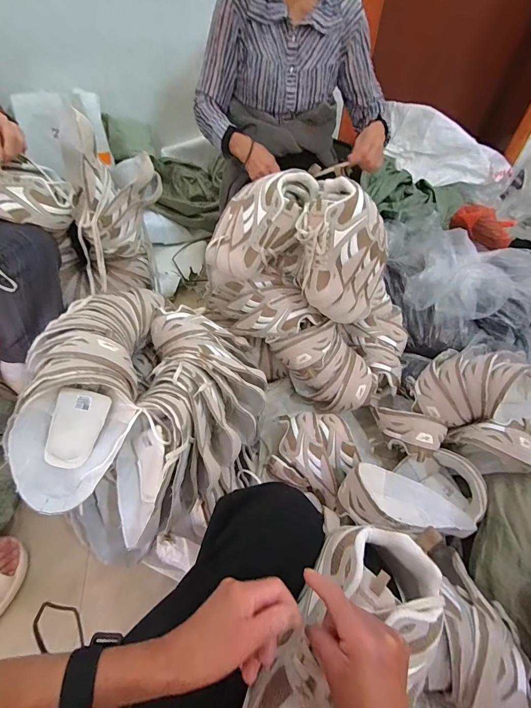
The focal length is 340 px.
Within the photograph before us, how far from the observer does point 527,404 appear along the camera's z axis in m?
0.82

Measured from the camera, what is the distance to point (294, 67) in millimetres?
859

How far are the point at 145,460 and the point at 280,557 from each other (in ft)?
1.18

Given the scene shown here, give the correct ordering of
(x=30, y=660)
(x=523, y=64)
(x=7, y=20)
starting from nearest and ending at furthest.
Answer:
(x=30, y=660)
(x=7, y=20)
(x=523, y=64)

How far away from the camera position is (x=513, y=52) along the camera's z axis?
65.41 inches

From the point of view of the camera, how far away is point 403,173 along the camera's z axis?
1.42 m

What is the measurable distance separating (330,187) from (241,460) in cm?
60.5

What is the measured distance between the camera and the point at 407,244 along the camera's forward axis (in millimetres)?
1244

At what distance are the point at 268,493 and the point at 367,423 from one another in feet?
1.86

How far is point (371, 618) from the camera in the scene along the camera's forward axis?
286 millimetres

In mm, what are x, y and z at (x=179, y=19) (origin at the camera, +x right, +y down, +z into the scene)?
(-294, -1149, 1179)

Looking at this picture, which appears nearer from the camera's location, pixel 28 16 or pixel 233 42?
pixel 233 42

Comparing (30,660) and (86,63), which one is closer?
(30,660)

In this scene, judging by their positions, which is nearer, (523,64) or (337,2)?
(337,2)

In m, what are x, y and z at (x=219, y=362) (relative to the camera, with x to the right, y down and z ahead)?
(-0.097, 0.018, 0.722)

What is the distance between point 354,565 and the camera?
349 millimetres

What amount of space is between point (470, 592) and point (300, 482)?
345 mm

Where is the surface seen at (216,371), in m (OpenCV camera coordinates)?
(-0.101, 0.035, 0.711)

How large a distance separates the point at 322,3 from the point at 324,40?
66 millimetres

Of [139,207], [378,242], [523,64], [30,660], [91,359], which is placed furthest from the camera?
[523,64]

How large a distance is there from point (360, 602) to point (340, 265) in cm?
55.5

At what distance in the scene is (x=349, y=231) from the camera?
65.7 centimetres

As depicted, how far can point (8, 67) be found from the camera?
3.568 ft
